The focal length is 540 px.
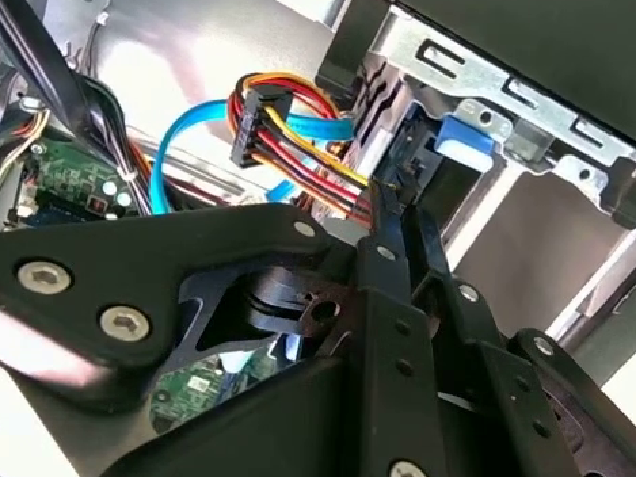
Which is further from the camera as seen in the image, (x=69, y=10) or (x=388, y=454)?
(x=69, y=10)

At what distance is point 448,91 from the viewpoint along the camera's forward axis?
137mm

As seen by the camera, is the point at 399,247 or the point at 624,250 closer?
the point at 399,247

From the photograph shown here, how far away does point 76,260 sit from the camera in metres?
0.08

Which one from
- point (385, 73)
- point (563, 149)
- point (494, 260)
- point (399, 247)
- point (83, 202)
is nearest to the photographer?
point (399, 247)

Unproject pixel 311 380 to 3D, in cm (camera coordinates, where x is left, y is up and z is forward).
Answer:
(0.1, -2.2, 8.1)

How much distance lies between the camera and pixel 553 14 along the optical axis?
12.3cm

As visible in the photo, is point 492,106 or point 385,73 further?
point 385,73

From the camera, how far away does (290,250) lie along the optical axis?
0.350 feet

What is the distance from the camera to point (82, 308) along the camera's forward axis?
71 millimetres

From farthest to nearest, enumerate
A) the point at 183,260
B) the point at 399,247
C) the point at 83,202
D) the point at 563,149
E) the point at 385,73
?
the point at 83,202 > the point at 385,73 > the point at 563,149 > the point at 399,247 > the point at 183,260

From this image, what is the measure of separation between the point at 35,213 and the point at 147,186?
0.10 meters

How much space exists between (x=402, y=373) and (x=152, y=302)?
3.8 centimetres

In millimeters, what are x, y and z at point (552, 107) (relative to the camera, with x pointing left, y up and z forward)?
(-61, 34, 137)

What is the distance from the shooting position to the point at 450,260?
174mm

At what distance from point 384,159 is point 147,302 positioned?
109 millimetres

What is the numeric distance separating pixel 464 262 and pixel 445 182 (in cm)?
15.4

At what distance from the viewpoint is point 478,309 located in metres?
0.12

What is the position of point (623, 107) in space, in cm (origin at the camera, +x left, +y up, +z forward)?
(-7.8, 3.3, 13.2)

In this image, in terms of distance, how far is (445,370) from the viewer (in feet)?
0.34

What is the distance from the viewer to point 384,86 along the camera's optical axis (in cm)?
21.3

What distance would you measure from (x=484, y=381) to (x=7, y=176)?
1.048ft

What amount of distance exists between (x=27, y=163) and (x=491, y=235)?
26.0 cm
